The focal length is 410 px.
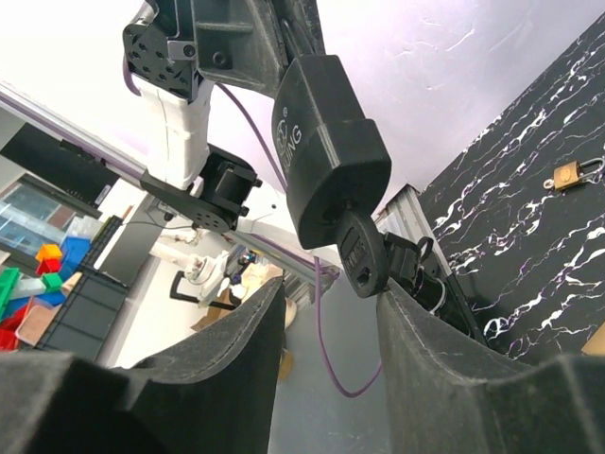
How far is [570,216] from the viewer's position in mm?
504

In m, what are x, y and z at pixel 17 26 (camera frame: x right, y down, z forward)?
(-0.451, -0.319, 0.687)

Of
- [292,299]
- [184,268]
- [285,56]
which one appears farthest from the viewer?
[184,268]

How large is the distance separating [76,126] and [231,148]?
271 millimetres

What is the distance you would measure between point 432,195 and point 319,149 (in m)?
0.706

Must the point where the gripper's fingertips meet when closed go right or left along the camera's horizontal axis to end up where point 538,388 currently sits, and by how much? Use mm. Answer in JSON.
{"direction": "right", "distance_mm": 17}

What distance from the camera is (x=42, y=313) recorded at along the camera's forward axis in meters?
2.275

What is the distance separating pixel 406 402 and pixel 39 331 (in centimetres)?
256.7

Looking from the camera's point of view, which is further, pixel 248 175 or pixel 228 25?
pixel 248 175

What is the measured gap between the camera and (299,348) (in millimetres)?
910

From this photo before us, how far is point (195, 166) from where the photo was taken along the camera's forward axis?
484mm

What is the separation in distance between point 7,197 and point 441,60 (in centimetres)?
332.3

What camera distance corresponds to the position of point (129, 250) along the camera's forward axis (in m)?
1.043

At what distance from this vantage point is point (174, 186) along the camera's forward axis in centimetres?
51.1

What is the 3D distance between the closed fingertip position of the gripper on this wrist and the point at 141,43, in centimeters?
26.2

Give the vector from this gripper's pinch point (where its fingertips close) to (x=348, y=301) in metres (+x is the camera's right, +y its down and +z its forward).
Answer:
(0.092, 0.135, 0.697)

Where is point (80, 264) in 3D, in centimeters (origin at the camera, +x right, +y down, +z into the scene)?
(-138.5, 23.5, 267.6)

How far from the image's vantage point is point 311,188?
135 millimetres

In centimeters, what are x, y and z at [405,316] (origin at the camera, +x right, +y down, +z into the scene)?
(2.6, 2.2, 10.1)

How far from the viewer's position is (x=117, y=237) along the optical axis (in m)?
0.987

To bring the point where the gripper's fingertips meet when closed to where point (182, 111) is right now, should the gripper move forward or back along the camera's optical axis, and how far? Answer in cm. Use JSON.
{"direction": "forward", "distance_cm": 23.1}

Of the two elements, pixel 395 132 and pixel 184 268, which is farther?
pixel 184 268

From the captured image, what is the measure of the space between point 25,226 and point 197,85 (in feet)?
10.537

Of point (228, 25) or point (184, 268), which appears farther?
point (184, 268)

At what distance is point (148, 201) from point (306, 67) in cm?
97.0

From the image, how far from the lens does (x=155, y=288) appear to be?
2880 millimetres

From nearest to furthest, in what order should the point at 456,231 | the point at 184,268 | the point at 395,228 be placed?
the point at 456,231
the point at 395,228
the point at 184,268
